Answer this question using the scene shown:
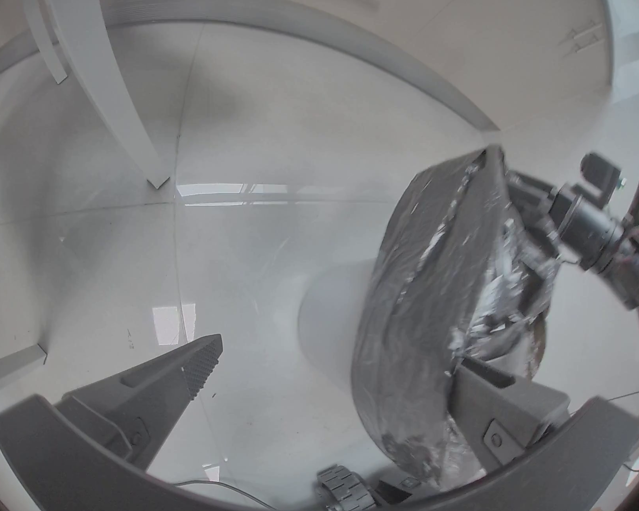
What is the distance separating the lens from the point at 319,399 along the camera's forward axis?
0.311 m

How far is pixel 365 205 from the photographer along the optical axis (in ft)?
1.249

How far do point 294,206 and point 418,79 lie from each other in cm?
67.3

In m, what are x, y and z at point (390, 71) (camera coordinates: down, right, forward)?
(-0.587, 0.237, 0.483)

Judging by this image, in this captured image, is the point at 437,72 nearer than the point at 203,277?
No

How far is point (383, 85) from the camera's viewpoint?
0.461m

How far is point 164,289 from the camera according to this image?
225mm

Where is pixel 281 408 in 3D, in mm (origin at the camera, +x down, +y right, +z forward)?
(246, -59, 281)

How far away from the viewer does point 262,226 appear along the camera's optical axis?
0.955ft

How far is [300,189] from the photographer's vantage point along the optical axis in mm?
322

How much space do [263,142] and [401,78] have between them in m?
0.592

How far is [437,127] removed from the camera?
0.564 metres

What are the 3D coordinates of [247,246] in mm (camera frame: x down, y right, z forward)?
(-12, -102, 280)

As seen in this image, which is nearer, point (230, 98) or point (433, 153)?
point (230, 98)

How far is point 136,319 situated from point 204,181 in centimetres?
21.4

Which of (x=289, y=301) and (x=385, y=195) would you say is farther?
(x=385, y=195)

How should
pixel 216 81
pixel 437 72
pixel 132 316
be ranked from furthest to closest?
pixel 437 72, pixel 216 81, pixel 132 316

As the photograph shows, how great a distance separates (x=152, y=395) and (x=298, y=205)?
0.302 meters

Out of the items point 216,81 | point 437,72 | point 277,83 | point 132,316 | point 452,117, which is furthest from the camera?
point 452,117

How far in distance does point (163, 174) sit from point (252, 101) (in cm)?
20.9

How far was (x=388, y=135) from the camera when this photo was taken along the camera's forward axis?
0.436 meters

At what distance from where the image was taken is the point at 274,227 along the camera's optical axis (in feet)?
0.981

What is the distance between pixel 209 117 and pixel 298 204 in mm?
210
